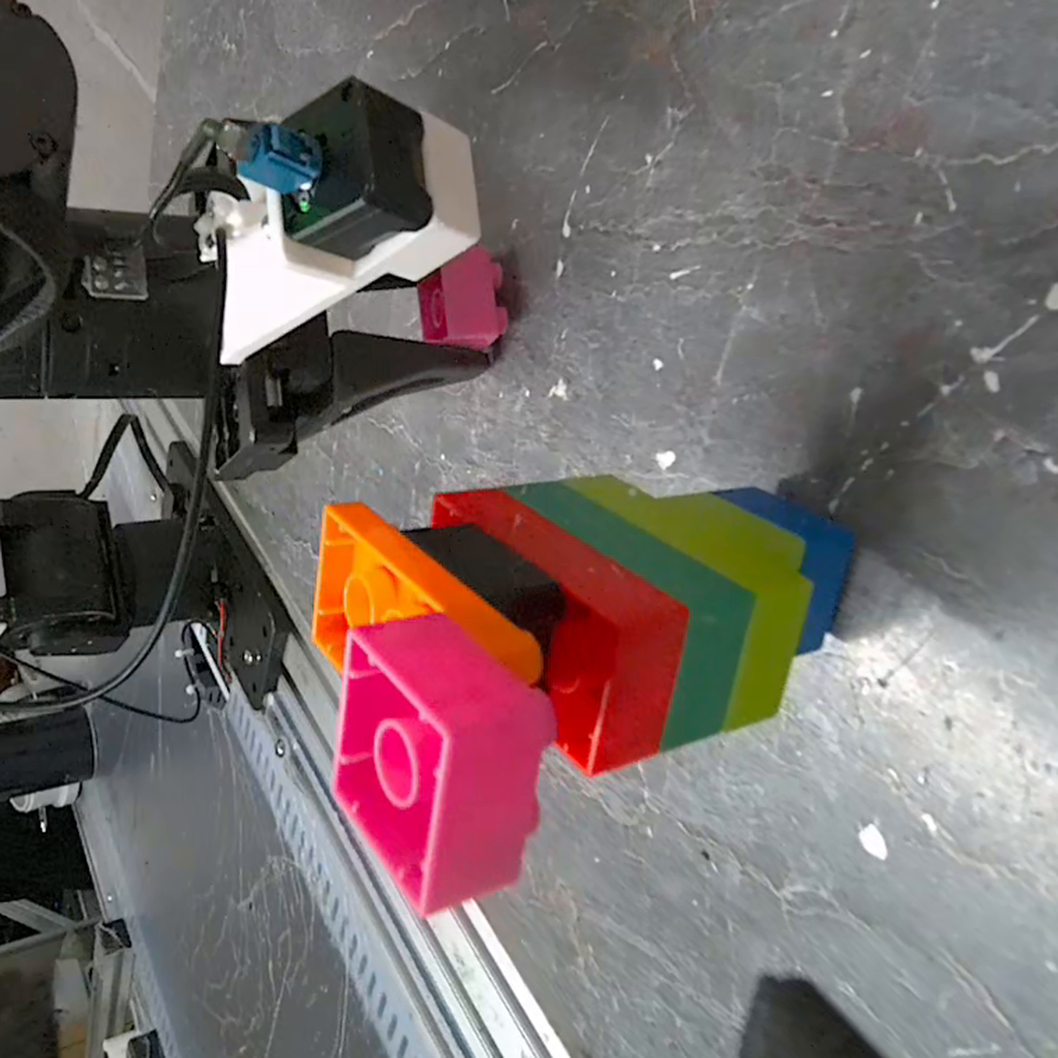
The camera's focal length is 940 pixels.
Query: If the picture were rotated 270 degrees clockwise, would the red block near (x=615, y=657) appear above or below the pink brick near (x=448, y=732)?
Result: above
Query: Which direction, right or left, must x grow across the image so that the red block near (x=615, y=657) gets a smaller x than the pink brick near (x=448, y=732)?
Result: left
